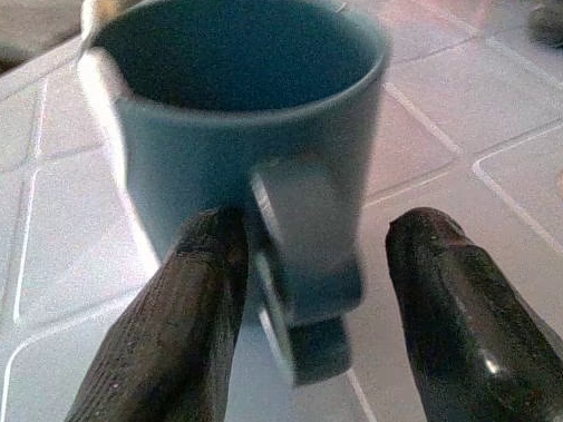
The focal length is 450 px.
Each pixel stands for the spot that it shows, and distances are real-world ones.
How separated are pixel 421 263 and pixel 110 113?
72mm

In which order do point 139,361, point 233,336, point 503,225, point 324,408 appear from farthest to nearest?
point 503,225 → point 324,408 → point 233,336 → point 139,361

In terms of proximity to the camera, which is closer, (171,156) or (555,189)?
(171,156)

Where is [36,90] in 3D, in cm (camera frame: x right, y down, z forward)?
(-16.2, -8.0, 29.8)

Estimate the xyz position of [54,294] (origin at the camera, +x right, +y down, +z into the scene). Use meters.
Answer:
(-0.087, 0.032, 0.175)

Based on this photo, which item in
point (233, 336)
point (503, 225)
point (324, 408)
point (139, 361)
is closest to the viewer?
point (139, 361)

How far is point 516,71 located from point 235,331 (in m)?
0.309

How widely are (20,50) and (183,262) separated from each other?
1.226 ft

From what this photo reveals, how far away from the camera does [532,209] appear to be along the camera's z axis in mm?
210

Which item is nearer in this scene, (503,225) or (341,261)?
(341,261)

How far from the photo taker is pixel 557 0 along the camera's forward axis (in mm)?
320

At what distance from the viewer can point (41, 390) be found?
0.148m

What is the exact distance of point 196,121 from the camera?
0.282 feet

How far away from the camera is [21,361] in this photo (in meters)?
0.155

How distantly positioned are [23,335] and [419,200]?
0.173 metres

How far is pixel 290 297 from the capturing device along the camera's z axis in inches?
3.24

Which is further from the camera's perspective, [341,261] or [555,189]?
[555,189]

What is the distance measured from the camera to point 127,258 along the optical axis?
0.188 metres

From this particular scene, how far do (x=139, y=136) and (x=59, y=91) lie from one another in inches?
9.51

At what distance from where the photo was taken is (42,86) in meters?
0.304

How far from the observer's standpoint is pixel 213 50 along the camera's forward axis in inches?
6.10

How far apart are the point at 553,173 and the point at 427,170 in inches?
2.57

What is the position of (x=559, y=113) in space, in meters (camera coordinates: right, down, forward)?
(0.169, -0.060, 0.271)
